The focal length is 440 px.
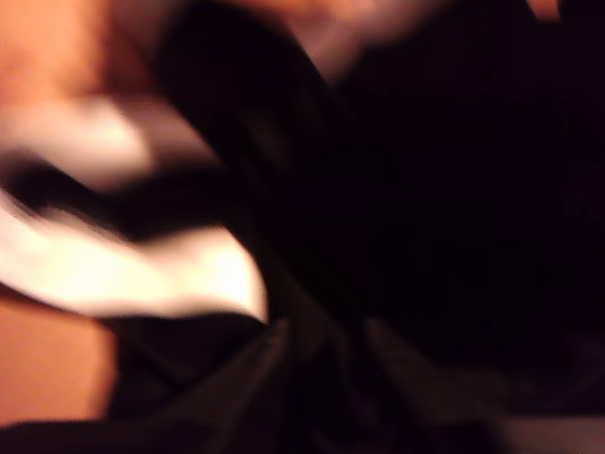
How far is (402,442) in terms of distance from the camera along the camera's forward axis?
0.10m

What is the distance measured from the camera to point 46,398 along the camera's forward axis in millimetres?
167

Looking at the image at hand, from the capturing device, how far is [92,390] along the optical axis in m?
0.17

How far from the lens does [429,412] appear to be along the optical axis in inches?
3.12

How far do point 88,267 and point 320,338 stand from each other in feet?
0.33

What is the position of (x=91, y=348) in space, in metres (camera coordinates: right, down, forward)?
(-0.081, 0.047, 0.174)

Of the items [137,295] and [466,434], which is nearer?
[466,434]

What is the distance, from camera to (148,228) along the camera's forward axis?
176 mm

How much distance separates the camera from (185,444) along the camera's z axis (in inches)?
2.41

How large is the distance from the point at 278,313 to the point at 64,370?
0.278 feet

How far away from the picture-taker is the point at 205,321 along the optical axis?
0.18m

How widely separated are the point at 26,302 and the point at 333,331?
0.12m

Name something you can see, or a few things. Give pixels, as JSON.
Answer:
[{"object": "white band", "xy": [138, 270]}]

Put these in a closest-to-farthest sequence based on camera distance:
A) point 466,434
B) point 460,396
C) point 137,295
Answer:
point 466,434 → point 460,396 → point 137,295

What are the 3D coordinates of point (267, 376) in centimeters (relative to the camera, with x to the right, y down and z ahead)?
(-0.8, 3.5, 10.3)

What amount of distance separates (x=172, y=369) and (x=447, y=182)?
150 mm

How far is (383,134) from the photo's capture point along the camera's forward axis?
8.53 inches
